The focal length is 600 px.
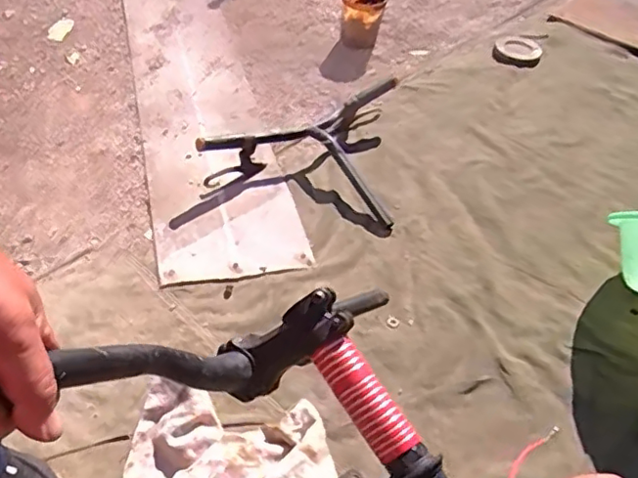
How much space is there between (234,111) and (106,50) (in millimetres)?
485

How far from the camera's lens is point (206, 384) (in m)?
0.429

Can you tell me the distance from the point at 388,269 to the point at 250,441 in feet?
1.413

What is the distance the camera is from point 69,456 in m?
0.825

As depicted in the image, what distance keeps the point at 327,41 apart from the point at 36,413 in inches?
64.05

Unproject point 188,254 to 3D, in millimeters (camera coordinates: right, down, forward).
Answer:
(-258, 31, 1139)

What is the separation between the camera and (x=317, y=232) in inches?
46.63

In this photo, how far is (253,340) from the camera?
46.8 centimetres

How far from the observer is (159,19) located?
5.747ft

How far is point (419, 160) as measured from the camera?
52.67 inches

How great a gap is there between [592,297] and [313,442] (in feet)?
1.840

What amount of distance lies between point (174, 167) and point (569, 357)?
34.15 inches

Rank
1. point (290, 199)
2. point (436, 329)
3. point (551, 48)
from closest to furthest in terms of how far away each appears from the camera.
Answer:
1. point (436, 329)
2. point (290, 199)
3. point (551, 48)

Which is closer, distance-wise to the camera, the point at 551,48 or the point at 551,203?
the point at 551,203

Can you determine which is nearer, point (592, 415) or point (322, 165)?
point (592, 415)

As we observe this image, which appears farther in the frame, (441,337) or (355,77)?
(355,77)

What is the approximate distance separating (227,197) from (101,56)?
2.278ft

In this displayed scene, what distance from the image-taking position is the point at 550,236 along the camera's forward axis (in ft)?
3.882

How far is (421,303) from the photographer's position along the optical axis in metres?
1.080

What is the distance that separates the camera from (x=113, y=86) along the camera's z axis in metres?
1.521

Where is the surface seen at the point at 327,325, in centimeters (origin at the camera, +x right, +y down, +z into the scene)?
(0.4, 6.3, 43.5)

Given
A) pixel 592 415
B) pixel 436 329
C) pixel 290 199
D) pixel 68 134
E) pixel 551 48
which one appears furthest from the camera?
pixel 551 48

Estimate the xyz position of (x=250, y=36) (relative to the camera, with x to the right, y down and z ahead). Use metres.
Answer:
(-0.212, -0.609, 1.811)
